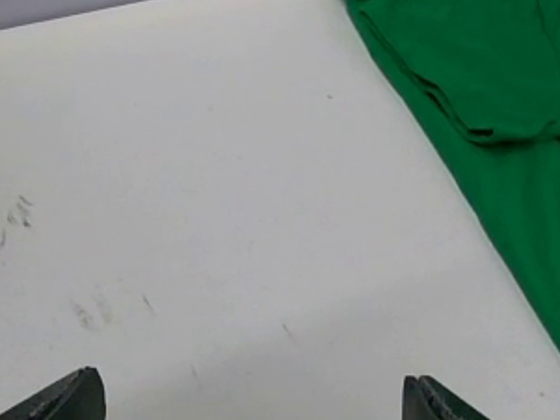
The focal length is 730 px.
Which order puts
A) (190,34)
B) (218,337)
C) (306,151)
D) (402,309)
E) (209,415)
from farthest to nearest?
(190,34) → (306,151) → (402,309) → (218,337) → (209,415)

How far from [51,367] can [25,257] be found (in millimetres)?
78

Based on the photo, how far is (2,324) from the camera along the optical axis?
42.0 cm

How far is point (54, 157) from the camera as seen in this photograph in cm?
49.9

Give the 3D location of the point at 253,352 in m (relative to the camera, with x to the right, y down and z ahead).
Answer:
(-0.016, 0.086, 0.430)

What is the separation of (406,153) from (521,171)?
0.277 ft

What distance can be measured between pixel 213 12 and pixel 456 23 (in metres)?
0.198

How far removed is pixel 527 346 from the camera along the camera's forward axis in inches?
18.05

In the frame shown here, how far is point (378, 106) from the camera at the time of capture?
57.0 cm

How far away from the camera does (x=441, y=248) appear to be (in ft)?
1.628

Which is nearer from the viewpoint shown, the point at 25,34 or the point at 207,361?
the point at 207,361

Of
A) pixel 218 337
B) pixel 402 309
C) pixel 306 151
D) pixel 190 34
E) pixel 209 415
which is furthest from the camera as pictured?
pixel 190 34

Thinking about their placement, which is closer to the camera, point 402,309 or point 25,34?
point 402,309

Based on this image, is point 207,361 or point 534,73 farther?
point 534,73

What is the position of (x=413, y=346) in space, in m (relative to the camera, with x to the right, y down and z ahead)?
(0.083, 0.086, 0.447)

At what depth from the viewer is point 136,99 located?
54.1 centimetres

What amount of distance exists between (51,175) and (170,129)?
0.090 metres

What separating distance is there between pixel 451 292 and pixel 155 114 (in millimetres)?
243

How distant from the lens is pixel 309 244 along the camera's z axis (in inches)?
19.05

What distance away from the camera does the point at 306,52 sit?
0.595 metres

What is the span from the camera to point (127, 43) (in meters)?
0.573

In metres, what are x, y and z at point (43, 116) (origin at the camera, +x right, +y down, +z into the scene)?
(-0.165, -0.064, 0.519)

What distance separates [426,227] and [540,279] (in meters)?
0.083
